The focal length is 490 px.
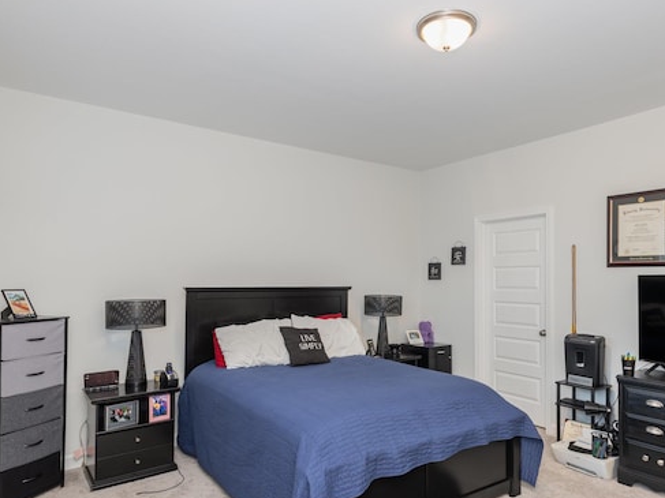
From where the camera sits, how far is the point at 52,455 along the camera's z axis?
10.5ft

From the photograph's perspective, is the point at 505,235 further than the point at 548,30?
Yes

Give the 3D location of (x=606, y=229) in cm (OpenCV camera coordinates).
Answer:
(222, -15, 383)

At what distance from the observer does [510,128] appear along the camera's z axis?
13.4 ft

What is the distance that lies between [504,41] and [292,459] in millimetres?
2404

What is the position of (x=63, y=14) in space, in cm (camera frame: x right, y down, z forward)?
(-130, -114, 249)

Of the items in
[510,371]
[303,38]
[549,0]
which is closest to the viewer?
[549,0]

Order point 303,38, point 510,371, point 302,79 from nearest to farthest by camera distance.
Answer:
1. point 303,38
2. point 302,79
3. point 510,371

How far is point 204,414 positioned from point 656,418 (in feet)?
9.77

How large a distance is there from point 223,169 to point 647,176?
136 inches

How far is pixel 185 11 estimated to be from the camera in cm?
241

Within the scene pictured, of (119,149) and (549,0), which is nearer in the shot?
(549,0)

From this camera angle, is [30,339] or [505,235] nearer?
[30,339]

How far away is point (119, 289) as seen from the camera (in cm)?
386

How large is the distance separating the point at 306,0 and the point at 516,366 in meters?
3.74

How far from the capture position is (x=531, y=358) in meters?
4.44

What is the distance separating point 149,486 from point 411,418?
1.85m

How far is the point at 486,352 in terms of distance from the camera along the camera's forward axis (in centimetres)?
487

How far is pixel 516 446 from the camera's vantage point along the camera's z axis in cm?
299

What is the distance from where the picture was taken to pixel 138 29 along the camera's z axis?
8.54ft

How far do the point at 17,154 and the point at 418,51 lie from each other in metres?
2.82

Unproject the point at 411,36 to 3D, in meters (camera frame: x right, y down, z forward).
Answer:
(0.42, -1.12, 2.56)

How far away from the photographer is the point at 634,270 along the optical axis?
363 cm
